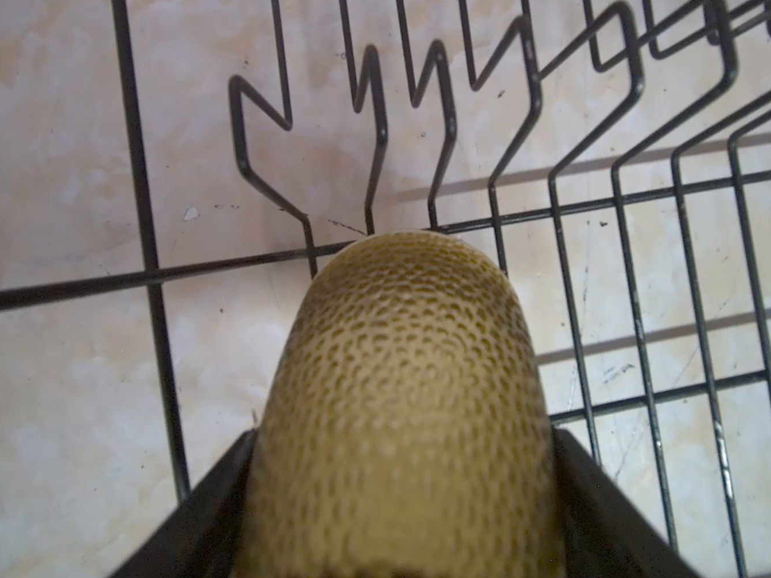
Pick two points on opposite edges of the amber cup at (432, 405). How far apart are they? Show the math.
True size: about 5.5 cm
Edges: (265, 405), (545, 405)
Size in pixels = 545 - 265 = 280 px
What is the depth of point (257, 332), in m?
0.182
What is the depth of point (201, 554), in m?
0.063
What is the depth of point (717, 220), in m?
0.178
